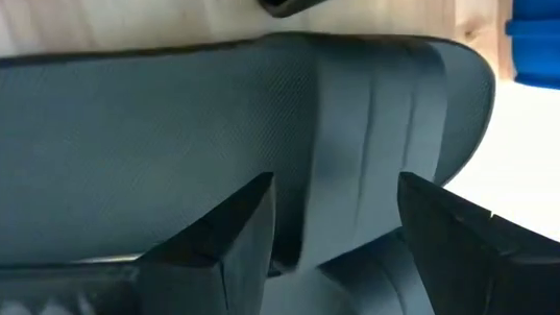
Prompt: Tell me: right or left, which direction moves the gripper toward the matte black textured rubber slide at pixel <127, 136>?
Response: Left

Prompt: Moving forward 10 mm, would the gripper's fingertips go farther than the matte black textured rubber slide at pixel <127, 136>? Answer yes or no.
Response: No

